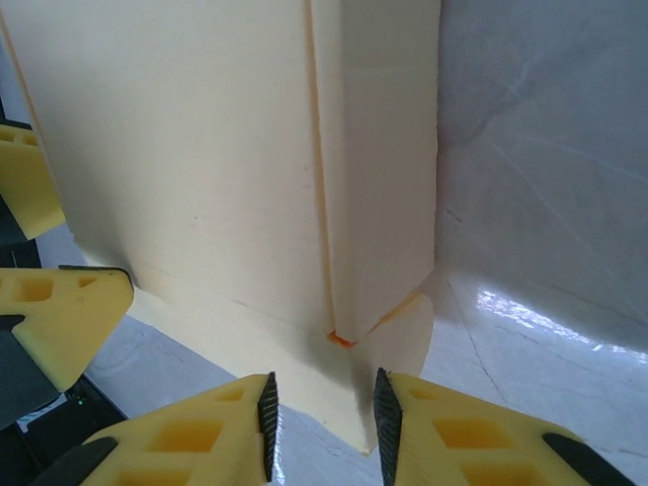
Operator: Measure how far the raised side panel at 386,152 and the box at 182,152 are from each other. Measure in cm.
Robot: around 4.8 cm
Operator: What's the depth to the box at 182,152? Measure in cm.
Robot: around 9.4 cm
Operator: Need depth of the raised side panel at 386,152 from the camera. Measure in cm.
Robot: around 7.8 cm
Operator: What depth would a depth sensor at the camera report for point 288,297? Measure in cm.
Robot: around 8.9 cm
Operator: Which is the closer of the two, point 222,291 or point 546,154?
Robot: point 546,154
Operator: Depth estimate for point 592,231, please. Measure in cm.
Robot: around 8.6 cm
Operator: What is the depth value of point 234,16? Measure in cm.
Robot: around 6.9 cm
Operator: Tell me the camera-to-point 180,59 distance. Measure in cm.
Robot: around 8.2 cm
